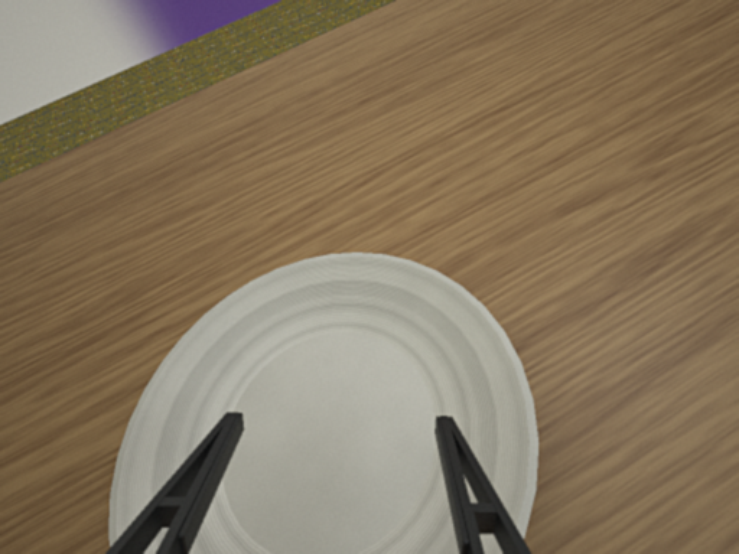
Q1. Need the vertical delta between the gripper's pointing axis and the spot at (241, 175) in gripper coordinates.
A1. Up by 1.8 inches

Q2. I'm trying to aim at the spot at (446, 205) — tell me the sideways and up/down shift.
A2. Right by 2.2 inches and up by 1.3 inches

Q3. How far is the plate at (335, 411) from my fingertips?
A3. 3.1 inches

Q4. from the fingertips, is the spot at (182, 398) under 10 inches away
Write 1 for yes and 0 for no.
A4. 1

